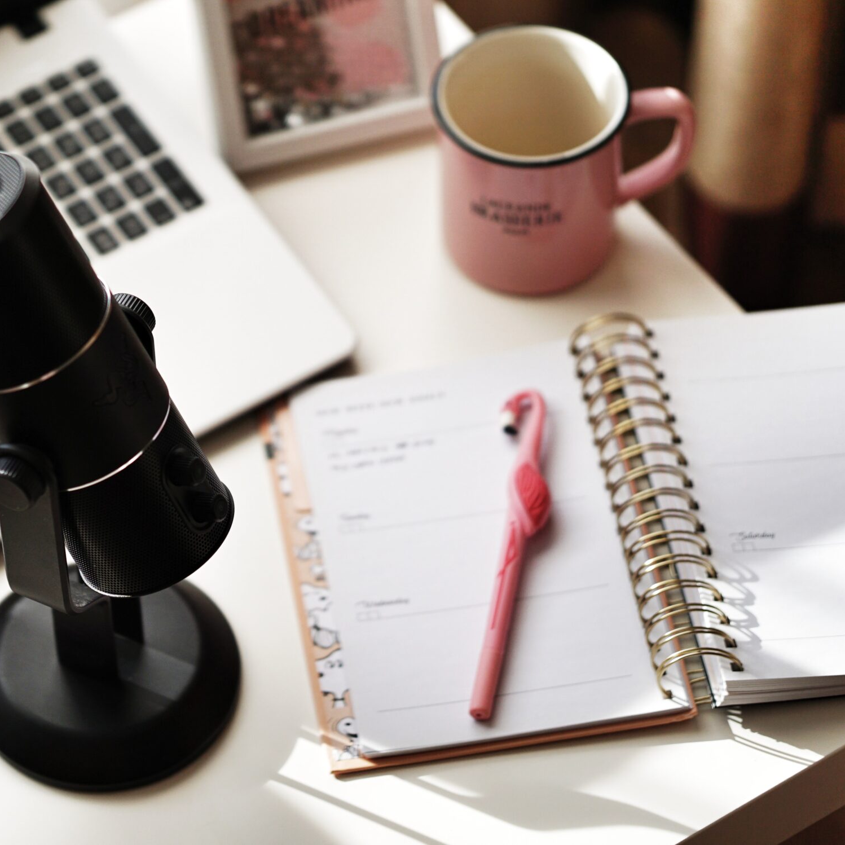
Query: So how far is the pink enamel mug at (x=541, y=154) from the printed planner page at (x=449, y=552)?
a. 20.9 cm
b. 35.9 cm
Result: a.
Query: Seen from the camera, which is farther off, the printed planner page at (x=449, y=552) or the black podcast microphone at (x=73, y=484)?
a. the printed planner page
b. the black podcast microphone
Result: a.
Query: If I'm looking through this camera, how far away is the pink flamingo pen at (x=515, y=541)?
a. 44.1 cm
b. 79.0 cm
Result: b.
Query: Looking at this photo, what's the depth of the microphone body at (x=57, y=368)?
a. 64.5 cm
b. 33.3 cm
c. 17.2 cm
Result: a.
Query: Check whether the width of the printed planner page at (x=449, y=552) is under 11 cm.
a. No
b. Yes
Result: a.
